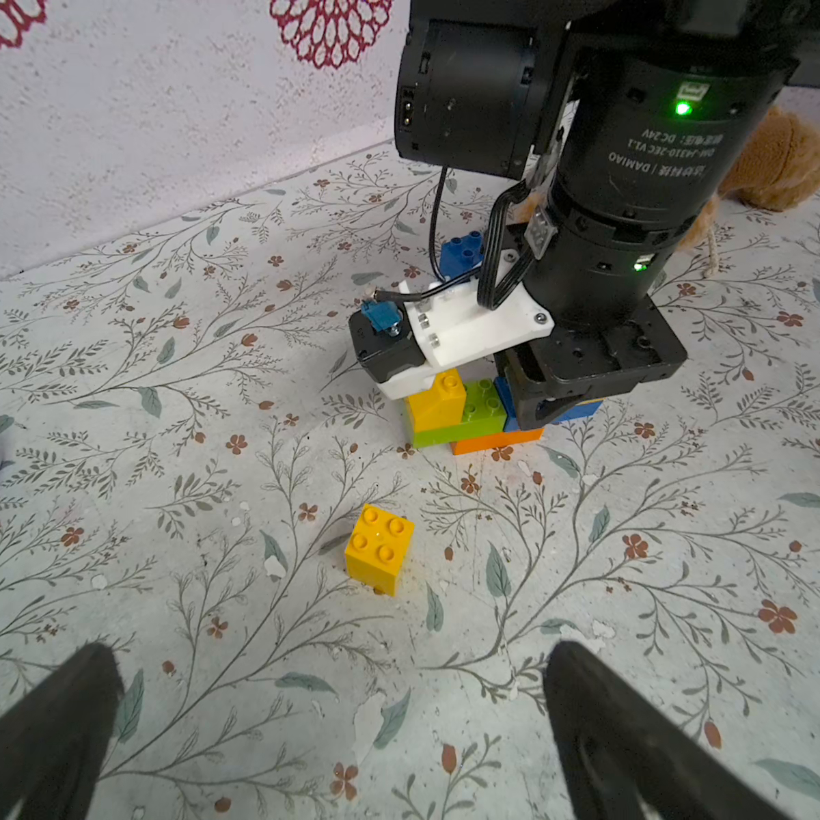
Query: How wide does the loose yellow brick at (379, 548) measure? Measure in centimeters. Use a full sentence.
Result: The physical width of the loose yellow brick at (379, 548) comes out to 3.3 centimeters.
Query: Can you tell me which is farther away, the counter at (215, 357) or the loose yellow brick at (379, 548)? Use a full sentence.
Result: Of the pair the counter at (215, 357) and the loose yellow brick at (379, 548), the one farther out is the counter.
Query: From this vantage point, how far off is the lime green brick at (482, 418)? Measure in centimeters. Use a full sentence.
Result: Measured from the camera, the lime green brick at (482, 418) is 27.0 centimeters away.
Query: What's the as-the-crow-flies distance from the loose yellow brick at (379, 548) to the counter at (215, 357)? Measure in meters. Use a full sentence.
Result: From the loose yellow brick at (379, 548) to the counter at (215, 357) it is 0.225 meters.
